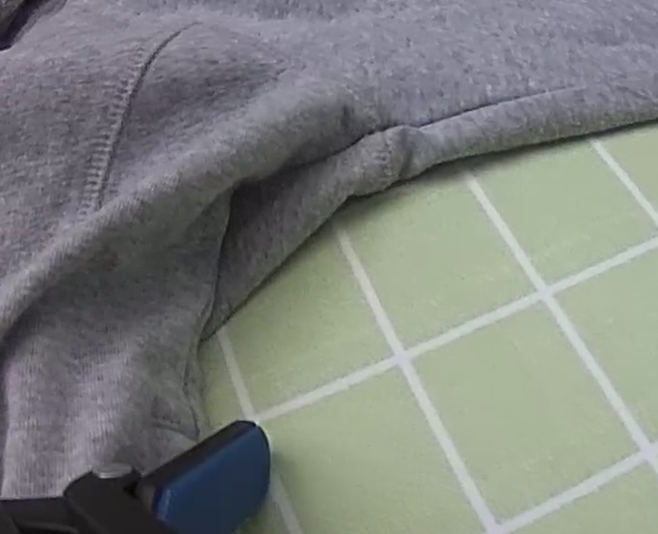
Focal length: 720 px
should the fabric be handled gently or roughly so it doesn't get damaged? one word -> gently
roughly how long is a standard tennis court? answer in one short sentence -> a standard tennis court is about 23.8 metres long.
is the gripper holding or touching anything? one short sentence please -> it doesn't seem to be gripping anything, though its blue tip is right by the cloth.
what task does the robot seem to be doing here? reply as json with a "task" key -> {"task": "folding or arranging clothing"}
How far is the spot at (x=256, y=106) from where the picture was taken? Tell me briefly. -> Depth: 197mm.
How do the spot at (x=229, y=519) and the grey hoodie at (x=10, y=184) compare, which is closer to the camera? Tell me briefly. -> The spot at (x=229, y=519) is closest.
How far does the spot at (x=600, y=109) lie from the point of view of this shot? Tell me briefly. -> It's about 194mm away.
